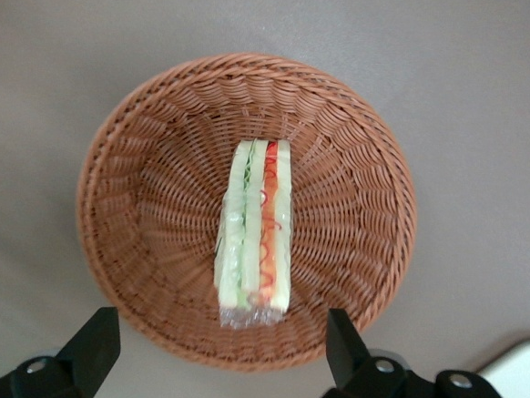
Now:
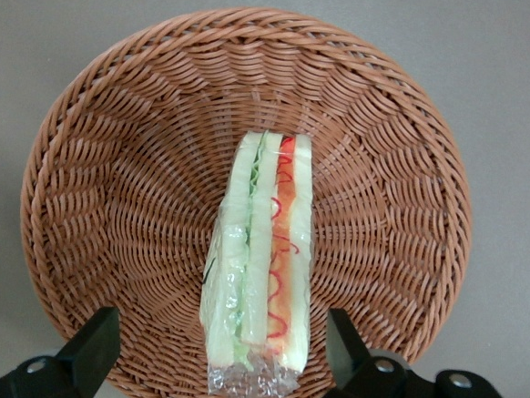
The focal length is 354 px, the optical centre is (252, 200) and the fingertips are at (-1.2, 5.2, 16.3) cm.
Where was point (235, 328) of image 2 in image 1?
[237, 281]
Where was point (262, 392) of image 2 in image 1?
[258, 323]
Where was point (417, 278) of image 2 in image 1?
[381, 244]
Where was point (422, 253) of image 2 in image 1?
[383, 225]
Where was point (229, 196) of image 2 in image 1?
[229, 191]
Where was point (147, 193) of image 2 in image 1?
[168, 193]
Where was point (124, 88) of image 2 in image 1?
[146, 117]
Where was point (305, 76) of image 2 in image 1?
[280, 97]
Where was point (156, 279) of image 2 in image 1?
[179, 260]
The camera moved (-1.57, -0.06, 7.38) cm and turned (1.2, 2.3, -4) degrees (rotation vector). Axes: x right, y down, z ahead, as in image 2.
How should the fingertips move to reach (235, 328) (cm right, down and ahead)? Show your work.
In image 1: (237, 281)
Lens distortion: small
Without the rotation = (237, 281) rotated by (-1.2, -2.3, 4) degrees = (217, 287)
Disparity in y = 287 - 328 = -41 px
Pixels from centre = 287 - 200 = 87 px
Depth = (focal length × move down - pixels from centre × move ahead) / disparity = (354 × (-0.06) - 87 × 7.38) / (-41) = (-21.24 - 642.06) / (-41) = -663.3 / (-41) = 16.2 cm
Right of the camera = (x - centre x) × depth / focal length = (235 - 252) × 16.2 / 354 = -0.8 cm
Down from the camera = (y - centre y) × depth / focal length = (328 - 200) × 16.2 / 354 = 5.9 cm
Offset = (right, down, depth) - fingertips = (-0.8, 5.9, 16.2) - (-1.2, 5.2, 16.3) = (0.4, 0.7, -0.1) cm
Between the fingers? yes
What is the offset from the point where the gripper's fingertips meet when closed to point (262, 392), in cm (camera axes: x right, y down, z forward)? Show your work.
In image 1: (258, 323)
Lens distortion: small
Without the rotation = (258, 323) rotated by (-1.2, -2.3, 4) degrees = (235, 331)
Disparity in y = 331 - 392 = -61 px
Pixels from centre = 331 - 200 = 131 px
Depth = (focal length × move down - pixels from centre × move ahead) / disparity = (354 × (-0.06) - 131 × 7.38) / (-61) = (-21.24 - 966.78) / (-61) = -988.02 / (-61) = 16.2 cm
Right of the camera = (x - centre x) × depth / focal length = (262 - 252) × 16.2 / 354 = 0.5 cm
Down from the camera = (y - centre y) × depth / focal length = (392 - 200) × 16.2 / 354 = 8.8 cm
Offset = (right, down, depth) - fingertips = (0.5, 8.8, 16.2) - (-1.2, 5.2, 16.3) = (1.7, 3.6, -0.1) cm
Between the fingers? no
